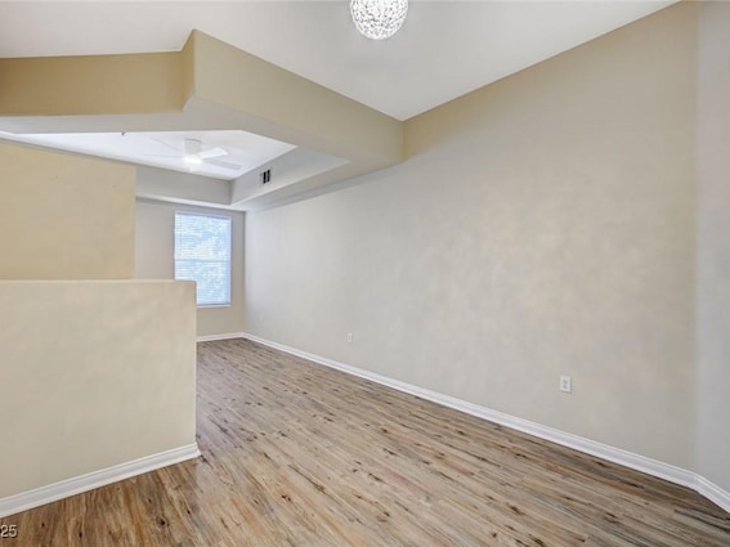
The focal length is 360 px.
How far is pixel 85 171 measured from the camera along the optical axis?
2.59m

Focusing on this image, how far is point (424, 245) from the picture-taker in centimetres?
378

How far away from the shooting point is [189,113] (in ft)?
8.95

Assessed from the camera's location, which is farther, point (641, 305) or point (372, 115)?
point (372, 115)

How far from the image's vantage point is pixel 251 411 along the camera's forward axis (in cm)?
333

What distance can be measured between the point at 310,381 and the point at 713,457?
3453mm

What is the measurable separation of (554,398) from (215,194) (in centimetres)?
598

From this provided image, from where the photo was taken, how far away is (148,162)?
548cm

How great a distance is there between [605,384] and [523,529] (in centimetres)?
126

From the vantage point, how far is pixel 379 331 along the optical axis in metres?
4.31

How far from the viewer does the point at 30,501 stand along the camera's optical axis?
6.24ft

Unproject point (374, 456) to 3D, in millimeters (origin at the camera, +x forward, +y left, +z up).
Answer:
(2547, -62, -1307)

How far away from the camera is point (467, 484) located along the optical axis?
2.22 metres

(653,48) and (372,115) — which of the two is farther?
(372,115)

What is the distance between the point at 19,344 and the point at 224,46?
232 centimetres

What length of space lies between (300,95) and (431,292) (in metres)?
2.23

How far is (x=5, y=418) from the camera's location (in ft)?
6.11

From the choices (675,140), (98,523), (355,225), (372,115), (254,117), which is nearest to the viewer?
(98,523)

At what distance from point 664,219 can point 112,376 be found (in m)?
3.62

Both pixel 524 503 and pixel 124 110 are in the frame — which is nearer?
pixel 524 503

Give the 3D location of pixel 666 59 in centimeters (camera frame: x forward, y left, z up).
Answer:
(231, -191, 136)

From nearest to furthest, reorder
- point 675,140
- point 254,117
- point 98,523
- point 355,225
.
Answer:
1. point 98,523
2. point 675,140
3. point 254,117
4. point 355,225

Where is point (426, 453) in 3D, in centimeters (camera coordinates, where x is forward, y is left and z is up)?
(260, -45, -131)
